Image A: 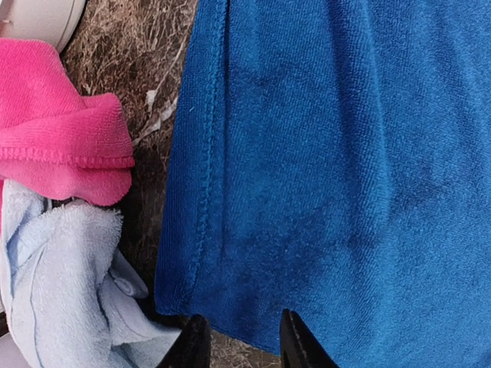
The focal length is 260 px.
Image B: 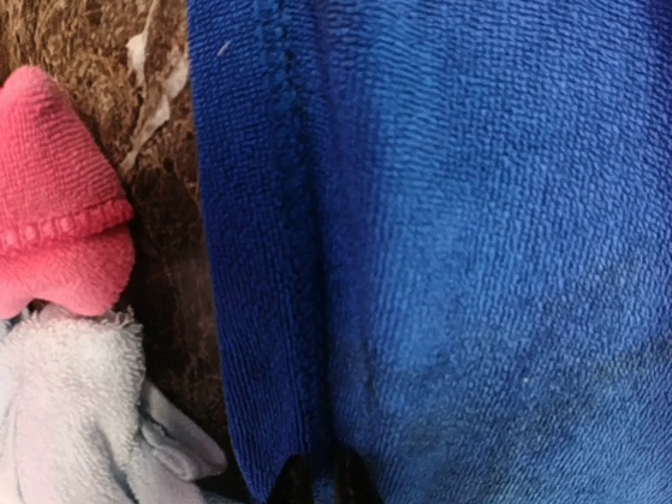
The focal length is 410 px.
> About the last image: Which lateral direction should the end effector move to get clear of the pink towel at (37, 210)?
right
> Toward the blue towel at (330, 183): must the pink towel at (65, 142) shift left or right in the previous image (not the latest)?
right
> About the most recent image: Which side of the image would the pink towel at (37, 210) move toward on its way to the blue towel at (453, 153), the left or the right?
right
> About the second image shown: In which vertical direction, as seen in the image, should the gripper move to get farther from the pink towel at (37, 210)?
down
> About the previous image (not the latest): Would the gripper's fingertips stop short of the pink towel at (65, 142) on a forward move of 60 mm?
No.
